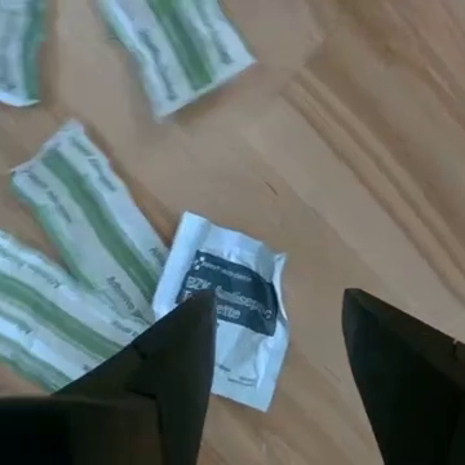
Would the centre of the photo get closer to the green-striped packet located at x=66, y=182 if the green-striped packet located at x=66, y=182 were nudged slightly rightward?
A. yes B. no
A
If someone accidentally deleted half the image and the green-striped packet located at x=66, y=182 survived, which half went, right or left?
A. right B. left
A
